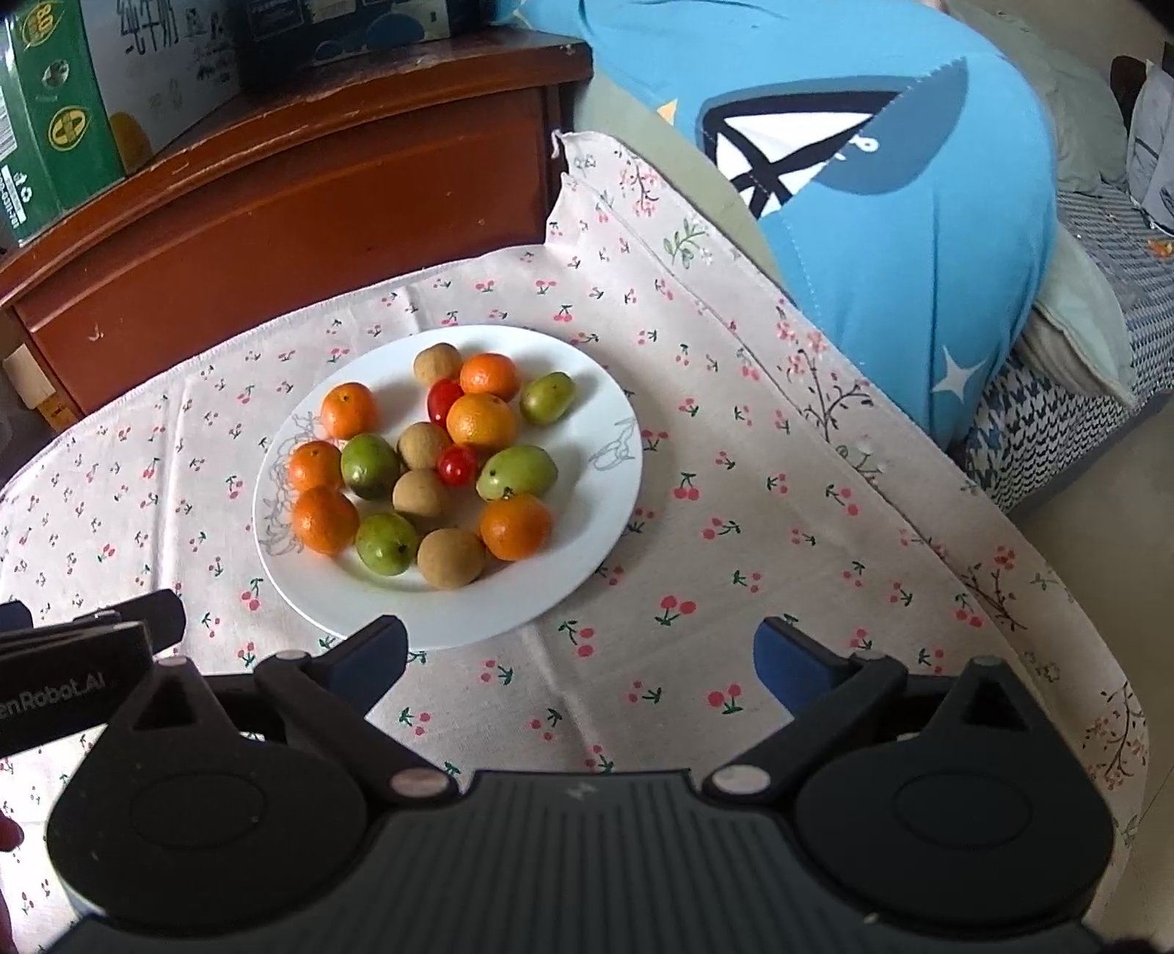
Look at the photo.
1. From one position equally far from both, which of the white plate located at 593,445 or the brown kiwi-like fruit located at 450,558 would still fit entirely in the frame at a tighter zoom?
The brown kiwi-like fruit.
2. If the white plate located at 593,445 and the brown kiwi-like fruit located at 450,558 were moved into a crowded drawer, which would need the larger clear patch, the white plate located at 593,445 or the brown kiwi-like fruit located at 450,558?
The white plate.
